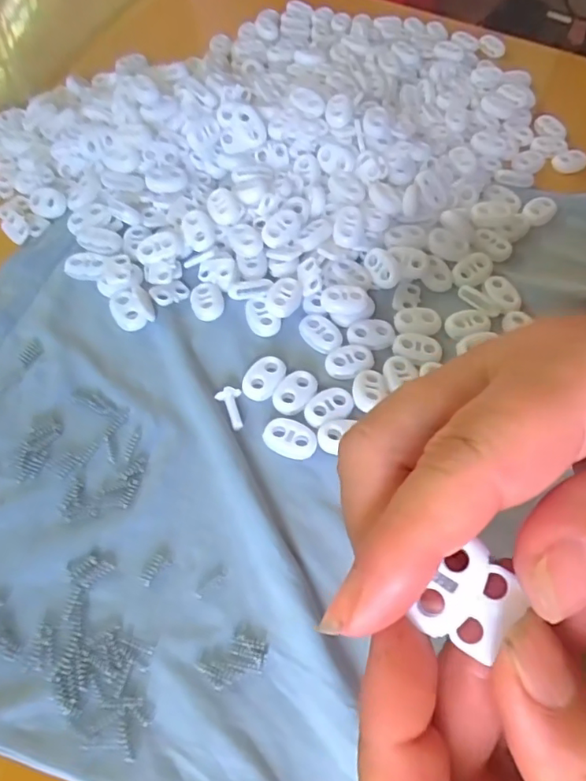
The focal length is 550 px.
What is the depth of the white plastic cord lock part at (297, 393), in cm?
23.6
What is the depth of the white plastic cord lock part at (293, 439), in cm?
22.7
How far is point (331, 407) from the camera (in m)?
0.231
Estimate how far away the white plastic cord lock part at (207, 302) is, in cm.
26.1
